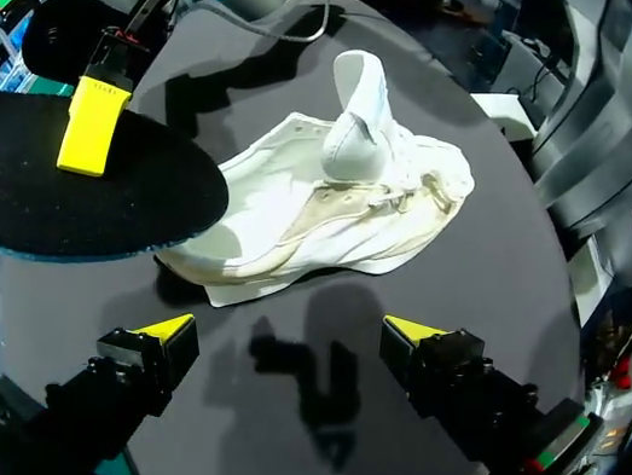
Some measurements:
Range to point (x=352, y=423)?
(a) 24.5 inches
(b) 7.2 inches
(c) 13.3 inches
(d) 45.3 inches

b

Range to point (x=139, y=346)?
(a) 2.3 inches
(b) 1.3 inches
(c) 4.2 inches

a

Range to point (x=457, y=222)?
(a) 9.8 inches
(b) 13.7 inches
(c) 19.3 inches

a

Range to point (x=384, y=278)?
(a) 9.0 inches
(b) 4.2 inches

a

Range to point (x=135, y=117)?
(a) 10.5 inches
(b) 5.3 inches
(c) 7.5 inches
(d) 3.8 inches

d

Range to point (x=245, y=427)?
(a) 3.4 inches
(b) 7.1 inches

b

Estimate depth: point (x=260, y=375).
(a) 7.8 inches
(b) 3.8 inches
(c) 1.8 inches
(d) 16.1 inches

a

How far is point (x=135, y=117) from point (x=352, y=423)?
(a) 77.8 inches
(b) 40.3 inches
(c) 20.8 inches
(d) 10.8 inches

d

